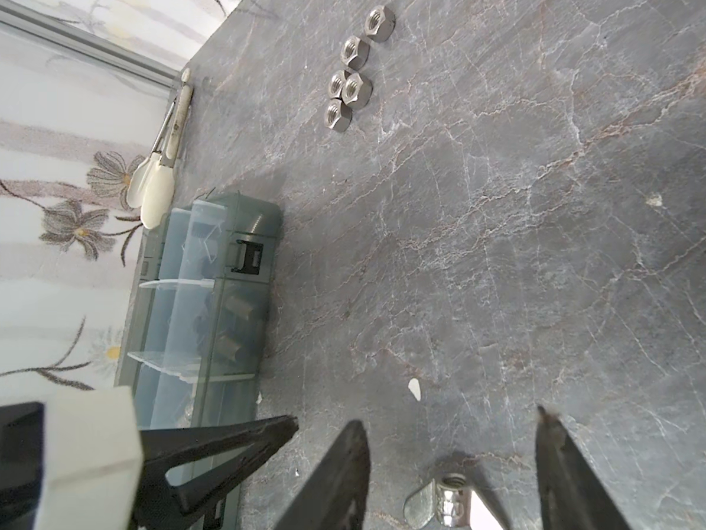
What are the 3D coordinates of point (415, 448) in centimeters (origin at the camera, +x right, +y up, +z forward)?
(3.8, -9.8, 24.2)

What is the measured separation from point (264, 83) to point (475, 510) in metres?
0.460

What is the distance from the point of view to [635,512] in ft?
0.478

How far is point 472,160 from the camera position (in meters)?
0.228

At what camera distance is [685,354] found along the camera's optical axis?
13.4 cm

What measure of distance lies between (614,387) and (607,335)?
0.020 meters

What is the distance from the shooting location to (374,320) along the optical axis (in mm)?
284

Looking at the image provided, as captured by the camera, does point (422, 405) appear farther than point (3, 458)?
Yes

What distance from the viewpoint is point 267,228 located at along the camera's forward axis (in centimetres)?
40.1

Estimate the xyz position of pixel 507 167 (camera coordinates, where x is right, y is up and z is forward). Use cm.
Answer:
(8.6, 5.1, 20.7)

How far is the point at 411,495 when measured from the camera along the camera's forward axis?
22.3cm

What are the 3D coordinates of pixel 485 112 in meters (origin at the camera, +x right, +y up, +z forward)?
(0.080, 0.086, 0.224)

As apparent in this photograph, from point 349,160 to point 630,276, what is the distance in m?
0.232

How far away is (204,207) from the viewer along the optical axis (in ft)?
1.402

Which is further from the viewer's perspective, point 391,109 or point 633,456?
point 391,109

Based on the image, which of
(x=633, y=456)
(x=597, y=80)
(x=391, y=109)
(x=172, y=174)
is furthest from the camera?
(x=172, y=174)

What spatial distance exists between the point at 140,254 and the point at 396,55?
2.297ft

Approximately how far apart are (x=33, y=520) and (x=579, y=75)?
9.58 inches

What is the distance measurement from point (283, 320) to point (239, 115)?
0.290 metres

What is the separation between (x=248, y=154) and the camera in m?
0.500

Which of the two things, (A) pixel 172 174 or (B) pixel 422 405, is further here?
(A) pixel 172 174

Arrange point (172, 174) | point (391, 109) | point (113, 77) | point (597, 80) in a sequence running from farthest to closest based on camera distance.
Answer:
1. point (113, 77)
2. point (172, 174)
3. point (391, 109)
4. point (597, 80)

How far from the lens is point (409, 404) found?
0.249 m
